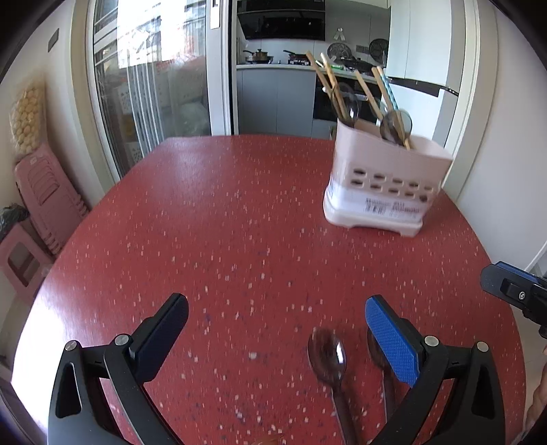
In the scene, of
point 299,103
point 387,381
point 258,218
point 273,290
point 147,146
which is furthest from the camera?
point 299,103

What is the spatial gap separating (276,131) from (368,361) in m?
2.116

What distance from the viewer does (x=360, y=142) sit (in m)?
0.195

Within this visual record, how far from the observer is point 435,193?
21.7cm

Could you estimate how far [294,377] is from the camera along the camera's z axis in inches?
5.83

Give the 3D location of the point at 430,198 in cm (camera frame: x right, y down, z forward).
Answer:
(20.7, -4.7, 22.4)

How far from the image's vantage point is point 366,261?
237mm

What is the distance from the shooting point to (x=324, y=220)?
0.288 metres

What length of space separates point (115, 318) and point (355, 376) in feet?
0.831

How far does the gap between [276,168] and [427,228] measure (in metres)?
0.295

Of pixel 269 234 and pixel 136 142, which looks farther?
pixel 136 142

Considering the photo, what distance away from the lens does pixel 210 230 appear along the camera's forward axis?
269 millimetres

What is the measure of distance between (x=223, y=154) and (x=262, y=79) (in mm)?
1699

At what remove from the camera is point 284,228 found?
27.5 centimetres

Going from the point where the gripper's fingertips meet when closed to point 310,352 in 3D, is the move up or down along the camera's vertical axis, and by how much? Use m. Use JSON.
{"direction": "down", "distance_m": 0.067}

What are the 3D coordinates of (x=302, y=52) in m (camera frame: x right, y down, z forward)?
(0.284, -1.951, 1.650)

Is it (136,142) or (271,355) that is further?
(136,142)

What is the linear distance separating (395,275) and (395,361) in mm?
181

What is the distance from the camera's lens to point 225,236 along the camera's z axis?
0.262 m

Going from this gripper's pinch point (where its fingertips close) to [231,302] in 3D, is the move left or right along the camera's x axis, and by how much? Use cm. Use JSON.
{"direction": "left", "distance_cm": 4.3}

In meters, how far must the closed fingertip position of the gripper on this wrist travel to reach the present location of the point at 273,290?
0.082

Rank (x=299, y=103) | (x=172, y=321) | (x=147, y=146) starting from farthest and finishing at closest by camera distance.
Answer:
(x=299, y=103)
(x=147, y=146)
(x=172, y=321)

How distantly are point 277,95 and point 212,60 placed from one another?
1.510 m

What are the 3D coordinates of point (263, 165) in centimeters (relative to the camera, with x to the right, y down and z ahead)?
(-2.4, -13.5, 40.4)

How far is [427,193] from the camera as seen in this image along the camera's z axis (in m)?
0.218

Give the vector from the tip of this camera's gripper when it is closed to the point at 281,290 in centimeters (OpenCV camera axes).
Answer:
(0.6, 2.3, 7.9)
